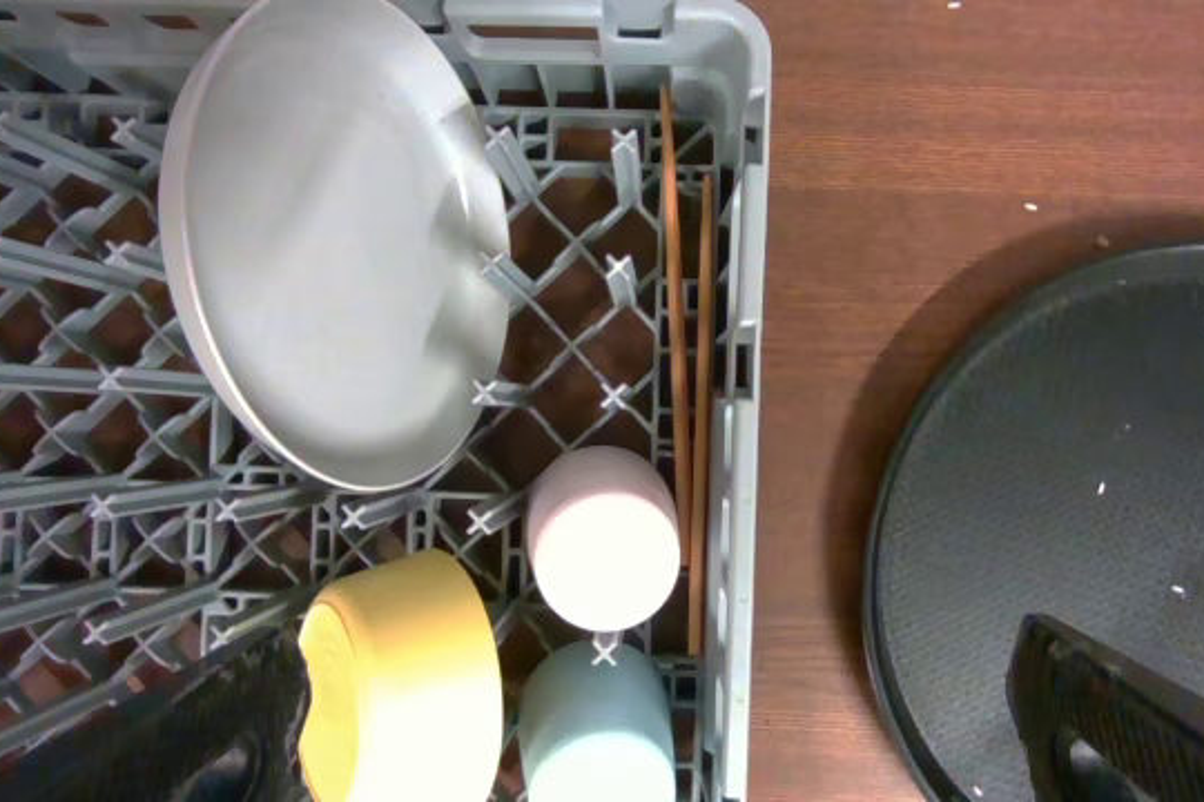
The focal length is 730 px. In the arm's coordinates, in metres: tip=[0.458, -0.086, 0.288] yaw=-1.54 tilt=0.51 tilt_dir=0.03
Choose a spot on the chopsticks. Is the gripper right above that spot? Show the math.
Chopsticks: at (681, 335)
Spot straight below the gripper: (659, 515)
Offset right in the image ≈ 0.010 m
Offset up in the image ≈ 0.083 m
Image right, in the arm's axes = (cos(yaw), sin(yaw)) = (cos(-1.54), sin(-1.54)) = (0.031, -1.000)
Image up, in the arm's axes = (-sin(yaw), cos(yaw)) = (1.000, 0.031)
Move = offset right · image right + offset up · image up = 0.010 · (0.031, -1.000) + 0.083 · (1.000, 0.031) = (0.083, -0.007) m
Target = tip + move = (0.458, -0.086) + (0.083, -0.007) = (0.541, -0.093) m
Distance to move = √(0.083² + (-0.007)²) = 0.083 m
Lined up (within 0.02 m)? 0.083 ≥ 0.02, so no
